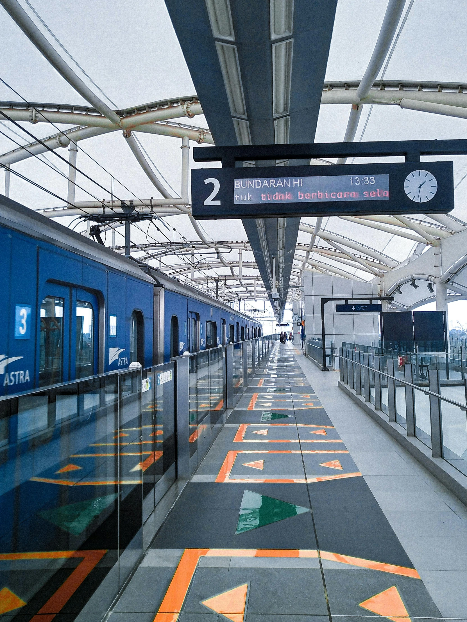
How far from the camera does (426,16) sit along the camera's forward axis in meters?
9.35

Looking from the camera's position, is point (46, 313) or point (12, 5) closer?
point (46, 313)

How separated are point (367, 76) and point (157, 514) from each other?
6.35 m

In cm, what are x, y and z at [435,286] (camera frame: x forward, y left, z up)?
(2344, -1076, 131)

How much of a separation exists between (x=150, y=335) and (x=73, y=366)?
343 centimetres

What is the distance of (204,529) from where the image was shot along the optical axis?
4016 mm

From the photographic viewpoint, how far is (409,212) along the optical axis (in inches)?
207

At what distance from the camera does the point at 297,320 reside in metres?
61.0

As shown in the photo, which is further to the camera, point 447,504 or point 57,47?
point 57,47

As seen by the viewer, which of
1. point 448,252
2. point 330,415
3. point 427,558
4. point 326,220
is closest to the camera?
point 427,558

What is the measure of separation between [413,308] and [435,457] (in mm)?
39050

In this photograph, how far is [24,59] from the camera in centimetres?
1009

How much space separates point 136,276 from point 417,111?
11.2 meters

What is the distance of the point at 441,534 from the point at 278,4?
4.84 meters

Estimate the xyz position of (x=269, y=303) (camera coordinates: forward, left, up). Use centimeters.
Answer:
(7769, -638, 132)

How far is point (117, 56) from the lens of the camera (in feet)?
33.3

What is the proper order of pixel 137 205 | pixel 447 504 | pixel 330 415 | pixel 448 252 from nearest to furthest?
1. pixel 447 504
2. pixel 330 415
3. pixel 137 205
4. pixel 448 252

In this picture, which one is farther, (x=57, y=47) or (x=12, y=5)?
(x=57, y=47)

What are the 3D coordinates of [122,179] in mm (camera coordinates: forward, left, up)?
(18516, 4691, 5555)

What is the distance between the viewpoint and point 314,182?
17.5 feet

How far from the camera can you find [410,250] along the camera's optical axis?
2938cm

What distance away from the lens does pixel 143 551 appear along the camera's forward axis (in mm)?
3564

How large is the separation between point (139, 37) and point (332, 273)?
1398 inches
